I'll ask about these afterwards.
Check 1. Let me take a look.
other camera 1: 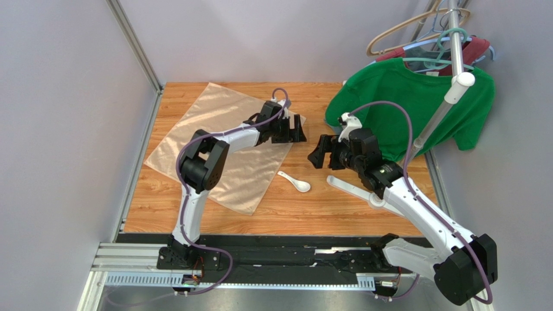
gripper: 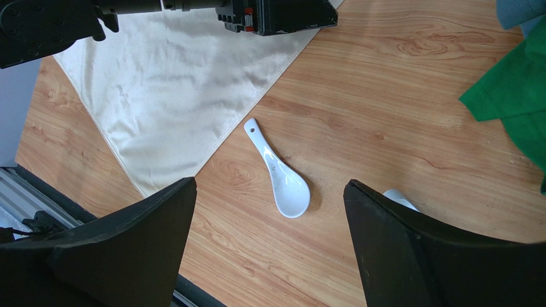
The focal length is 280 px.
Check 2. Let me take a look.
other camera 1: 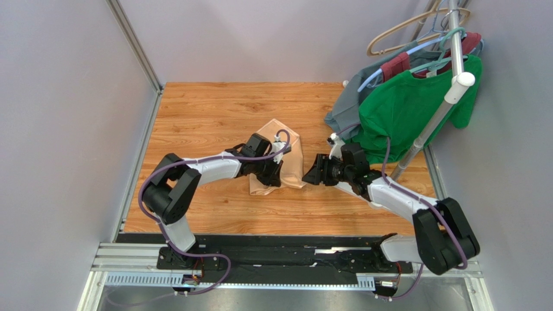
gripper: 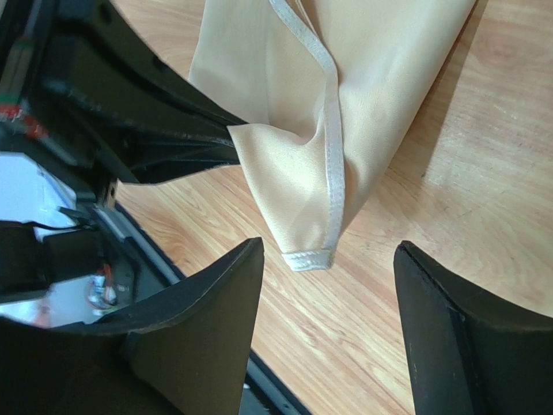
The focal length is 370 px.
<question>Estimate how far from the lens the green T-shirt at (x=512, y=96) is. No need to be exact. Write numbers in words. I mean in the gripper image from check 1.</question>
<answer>Nine inches</answer>
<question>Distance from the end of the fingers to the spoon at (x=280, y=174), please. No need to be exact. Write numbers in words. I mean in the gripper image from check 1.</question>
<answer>Seven inches</answer>
